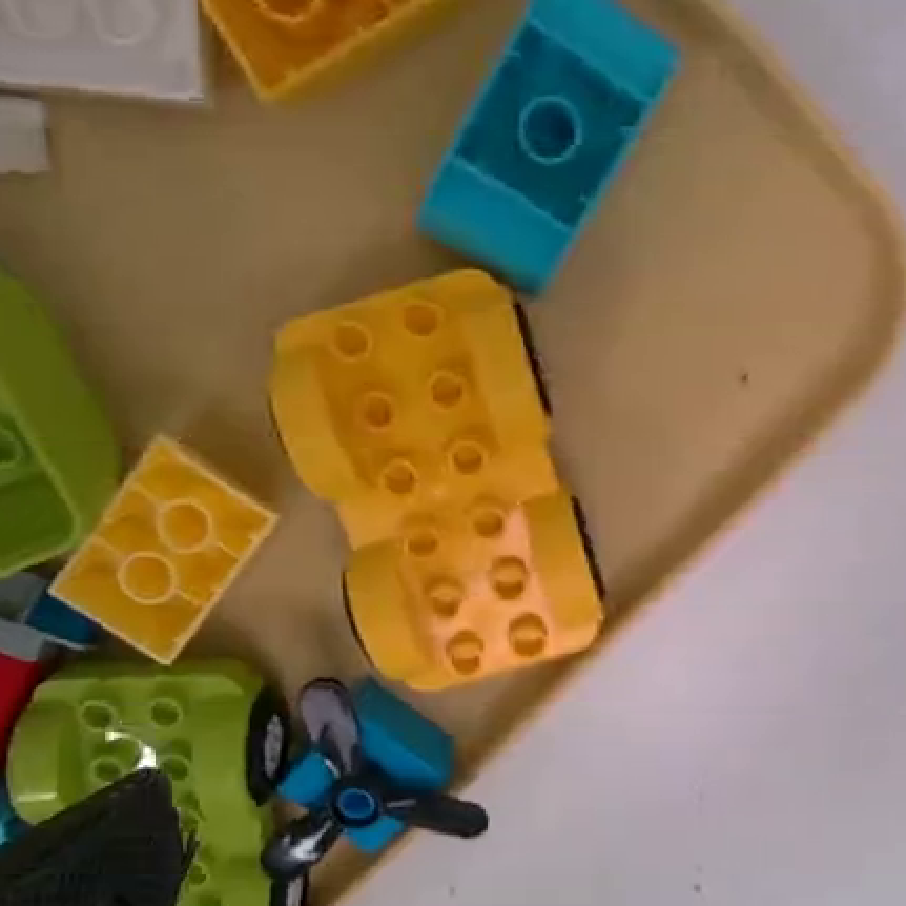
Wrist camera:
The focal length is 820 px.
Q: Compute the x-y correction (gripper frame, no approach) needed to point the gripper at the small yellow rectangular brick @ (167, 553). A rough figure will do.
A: 10 cm left, then 2 cm down.
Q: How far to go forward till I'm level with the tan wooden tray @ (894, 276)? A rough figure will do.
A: Around 14 cm.
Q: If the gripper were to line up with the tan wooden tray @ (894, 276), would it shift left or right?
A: Right.
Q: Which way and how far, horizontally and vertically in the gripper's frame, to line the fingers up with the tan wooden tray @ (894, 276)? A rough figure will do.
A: 8 cm right, then 4 cm up.
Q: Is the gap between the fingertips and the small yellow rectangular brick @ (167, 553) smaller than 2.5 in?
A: No.
